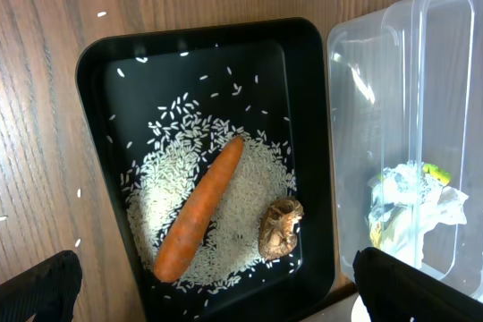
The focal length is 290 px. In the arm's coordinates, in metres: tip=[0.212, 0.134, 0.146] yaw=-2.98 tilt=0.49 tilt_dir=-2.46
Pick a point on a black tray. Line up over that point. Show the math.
Black tray: pixel (101, 107)
Going straight down, the gripper lands at: (136, 166)
Error right in the picture ~ -0.023 m
Error up in the picture ~ 0.046 m
Picture right, in the arm's axes = (cos(yaw), sin(yaw)) = (cos(-2.98), sin(-2.98)) = (-0.987, -0.161)
Picture up, in the arm's axes = (-sin(yaw), cos(yaw)) = (0.161, -0.987)
Move = error right * picture right + error up * picture up = -0.023 * (-0.987, -0.161) + 0.046 * (0.161, -0.987) = (0.030, -0.042) m
Target = tip + move = (0.212, 0.134) + (0.030, -0.042) = (0.242, 0.092) m
Distance to move = sqrt(0.030**2 + (-0.042)**2) = 0.052 m
Lined up to begin with (within 0.02 m)? 0.052 >= 0.02, so no
